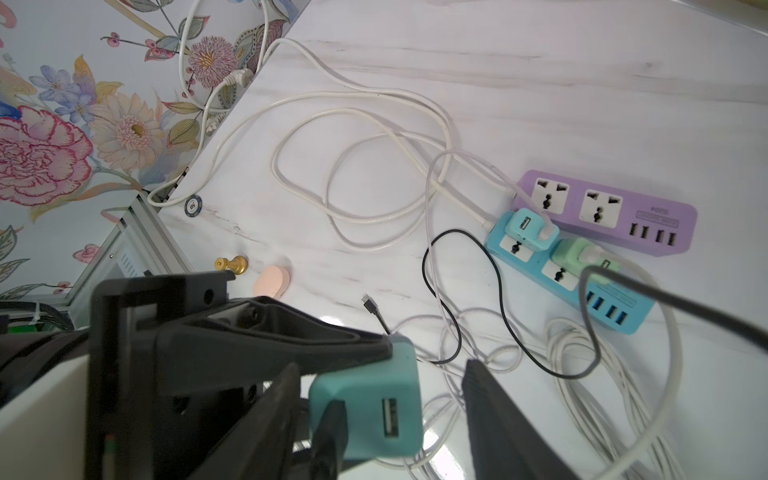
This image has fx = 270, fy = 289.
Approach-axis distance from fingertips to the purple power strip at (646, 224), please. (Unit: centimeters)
18.5 centimeters
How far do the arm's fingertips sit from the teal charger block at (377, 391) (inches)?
0.1 inches
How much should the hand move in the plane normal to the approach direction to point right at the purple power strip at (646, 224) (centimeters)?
27.4 centimeters right, 2.9 centimeters down
